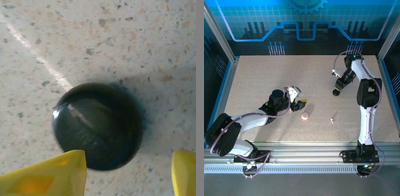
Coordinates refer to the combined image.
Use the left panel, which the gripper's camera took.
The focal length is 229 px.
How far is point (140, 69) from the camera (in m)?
0.118
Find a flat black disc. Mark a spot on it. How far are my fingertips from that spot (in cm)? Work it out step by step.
Where the fingertips would meet: at (128, 161), depth: about 9.3 cm
Flat black disc: at (98, 124), depth: about 10.9 cm
Ahead = object depth - fingertip depth = 10.9 - 9.3 = 1.6 cm
Right of the fingertips: about -1.4 cm
Down from the fingertips: about -1.2 cm
Distance = sqrt(ahead^2 + right^2 + down^2) = sqrt(1.6^2 + (-1.4)^2 + (-1.2)^2) = 2.4 cm
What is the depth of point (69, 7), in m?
0.119
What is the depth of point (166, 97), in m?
0.119
